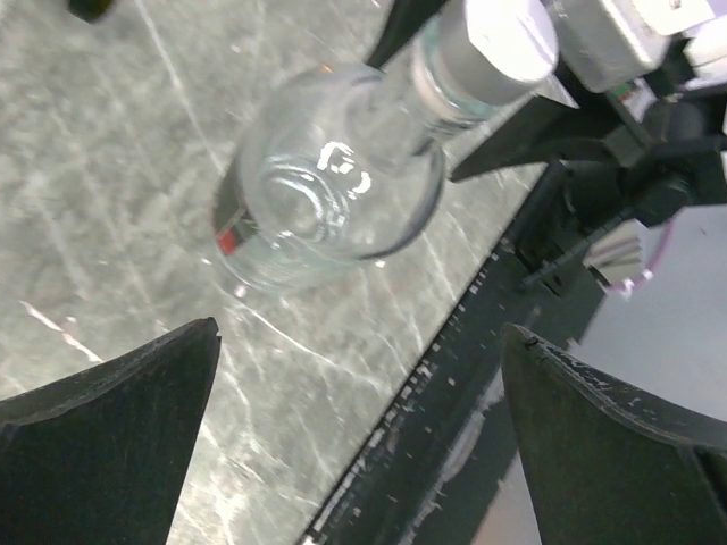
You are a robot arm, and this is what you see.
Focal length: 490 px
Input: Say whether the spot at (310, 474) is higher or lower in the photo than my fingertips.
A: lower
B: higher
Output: A
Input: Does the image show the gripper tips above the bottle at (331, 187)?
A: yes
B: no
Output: B
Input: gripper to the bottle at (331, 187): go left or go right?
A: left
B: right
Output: A
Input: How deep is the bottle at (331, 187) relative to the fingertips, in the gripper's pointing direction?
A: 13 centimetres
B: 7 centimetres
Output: B
